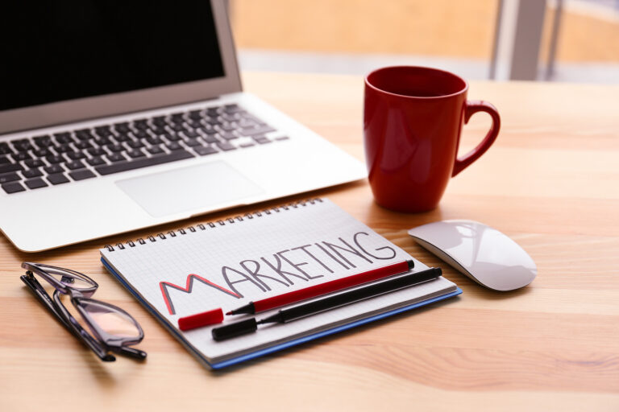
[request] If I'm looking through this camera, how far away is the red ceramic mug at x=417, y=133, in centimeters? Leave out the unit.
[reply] 62.6
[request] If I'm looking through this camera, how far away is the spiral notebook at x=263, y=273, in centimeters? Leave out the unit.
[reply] 56.7
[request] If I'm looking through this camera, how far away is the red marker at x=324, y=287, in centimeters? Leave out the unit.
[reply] 54.8
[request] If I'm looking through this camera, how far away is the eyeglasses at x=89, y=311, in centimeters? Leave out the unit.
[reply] 51.6
